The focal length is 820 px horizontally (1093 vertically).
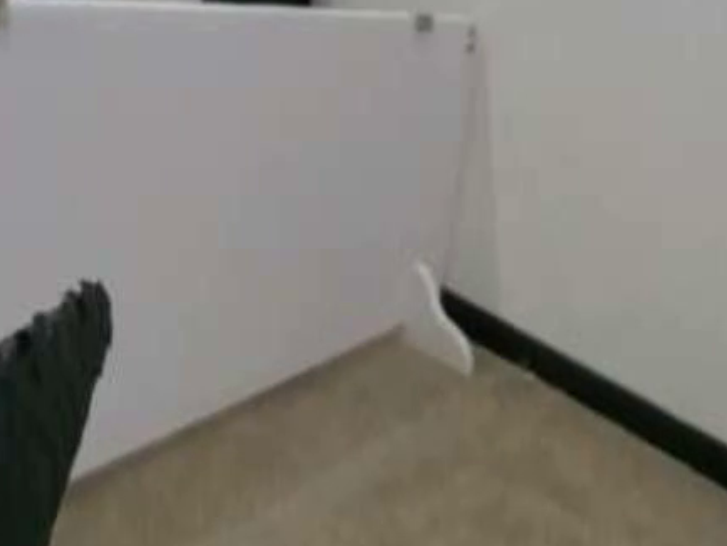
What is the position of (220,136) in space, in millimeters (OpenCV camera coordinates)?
(-167, -121, 975)

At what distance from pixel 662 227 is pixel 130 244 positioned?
788mm

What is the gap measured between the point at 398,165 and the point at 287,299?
0.262 meters

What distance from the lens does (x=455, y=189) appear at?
1444 mm

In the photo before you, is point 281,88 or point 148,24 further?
point 281,88

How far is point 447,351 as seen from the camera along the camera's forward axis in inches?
53.77

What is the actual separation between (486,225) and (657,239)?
0.987 feet

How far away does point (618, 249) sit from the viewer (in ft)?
4.221

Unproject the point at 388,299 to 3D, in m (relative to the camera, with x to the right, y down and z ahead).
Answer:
(0.043, 0.033, 1.352)

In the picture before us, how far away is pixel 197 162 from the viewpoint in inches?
37.65

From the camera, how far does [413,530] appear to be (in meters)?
1.003

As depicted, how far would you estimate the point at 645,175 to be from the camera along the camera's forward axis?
1.250 metres

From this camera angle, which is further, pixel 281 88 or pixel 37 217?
pixel 281 88

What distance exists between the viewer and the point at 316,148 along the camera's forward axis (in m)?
1.122

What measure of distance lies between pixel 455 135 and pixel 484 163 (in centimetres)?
6.5

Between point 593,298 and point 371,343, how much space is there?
1.199 feet

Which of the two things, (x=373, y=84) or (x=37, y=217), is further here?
(x=373, y=84)

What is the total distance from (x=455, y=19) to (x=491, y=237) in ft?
0.942

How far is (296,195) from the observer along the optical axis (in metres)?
1.110

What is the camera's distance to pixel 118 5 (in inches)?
32.75

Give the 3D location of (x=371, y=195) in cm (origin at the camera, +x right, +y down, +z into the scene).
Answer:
(1.4, -8.8, 124.7)
